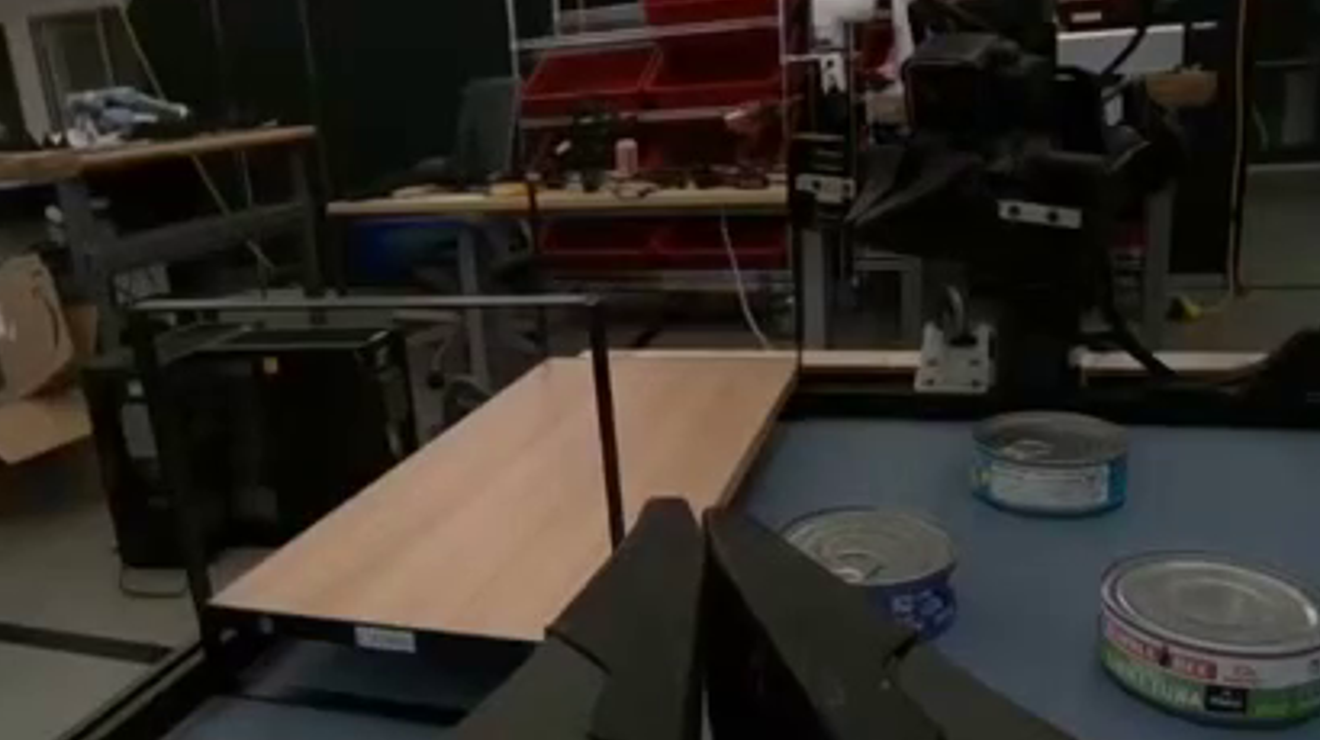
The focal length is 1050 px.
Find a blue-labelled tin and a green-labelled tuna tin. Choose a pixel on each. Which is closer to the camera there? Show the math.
Blue-labelled tin: pixel (1051, 455), depth ~ 57.0 cm
Green-labelled tuna tin: pixel (1215, 629), depth ~ 39.0 cm
Compare the depths: 39.0 < 57.0
Closer: green-labelled tuna tin
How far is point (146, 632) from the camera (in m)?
2.198
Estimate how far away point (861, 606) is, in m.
0.082
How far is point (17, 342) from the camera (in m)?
3.098
